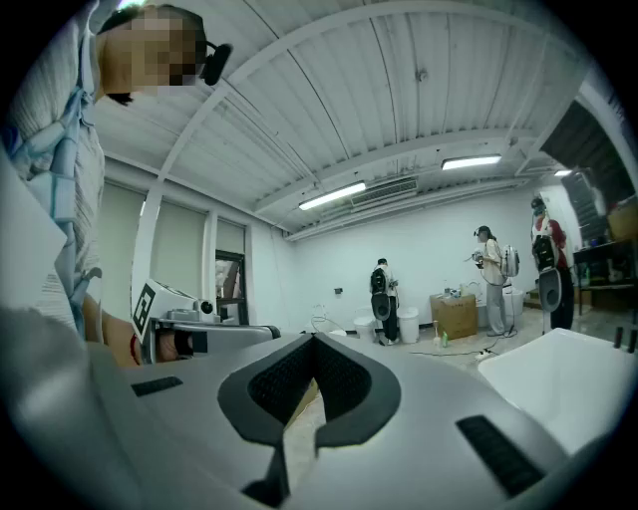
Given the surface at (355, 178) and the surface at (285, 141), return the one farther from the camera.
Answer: The surface at (355, 178).
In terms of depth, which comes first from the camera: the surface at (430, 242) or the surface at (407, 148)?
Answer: The surface at (407, 148).
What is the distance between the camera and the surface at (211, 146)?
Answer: 1.41 meters.
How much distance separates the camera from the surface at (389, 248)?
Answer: 3.14 meters.
